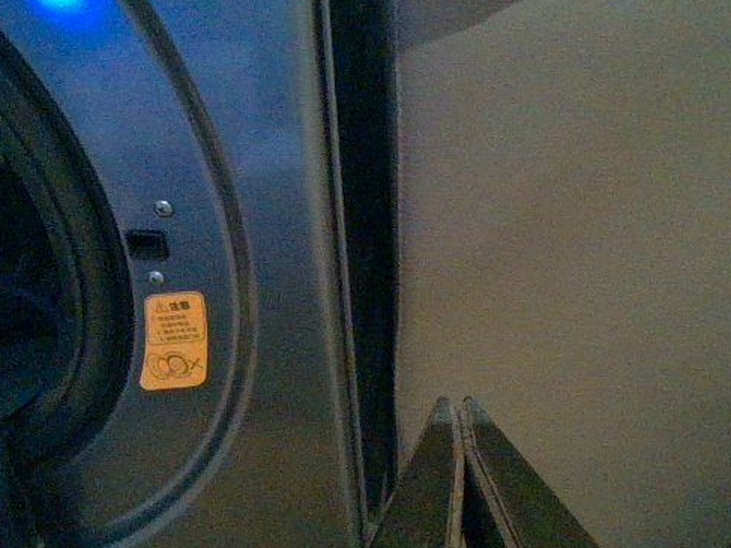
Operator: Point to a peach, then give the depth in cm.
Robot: no peach in this image
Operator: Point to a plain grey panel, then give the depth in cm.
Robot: x=616, y=239, 29 cm
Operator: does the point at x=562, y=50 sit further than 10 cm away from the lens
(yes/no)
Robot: yes
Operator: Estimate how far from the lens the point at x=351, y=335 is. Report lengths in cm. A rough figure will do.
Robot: 31
